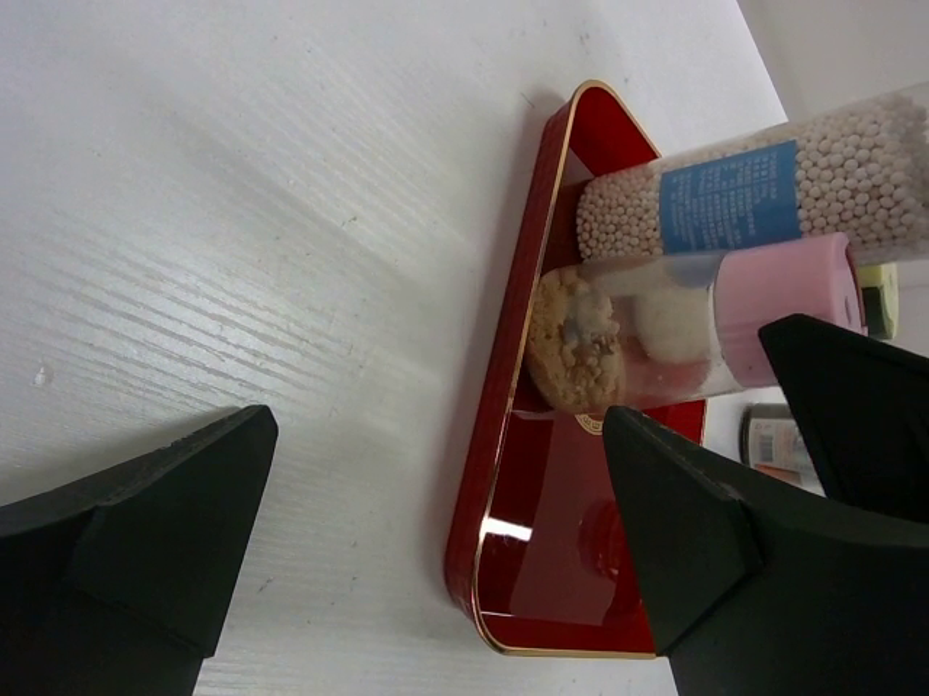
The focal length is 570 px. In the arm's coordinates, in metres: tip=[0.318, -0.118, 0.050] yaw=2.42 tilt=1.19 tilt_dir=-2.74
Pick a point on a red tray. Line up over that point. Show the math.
Red tray: pixel (540, 573)
Spot straight below the gripper: (353, 419)
Error right in the image ≈ 0.098 m
Error up in the image ≈ -0.066 m
Image right, in the arm's axes = (cos(yaw), sin(yaw)) = (cos(2.42), sin(2.42)) = (-0.751, 0.661)
Image up, in the arm's axes = (-sin(yaw), cos(yaw)) = (-0.661, -0.751)
Move = error right × image right + error up × image up = 0.098 × (-0.751, 0.661) + (-0.066) × (-0.661, -0.751) = (-0.030, 0.114) m
New position = tip + move = (0.318, -0.118) + (-0.030, 0.114) = (0.288, -0.004) m
Length of the move = √((-0.030)² + 0.114²) = 0.118 m
Lined up before moving (within 0.02 m)? 0.118 ≥ 0.02, so no
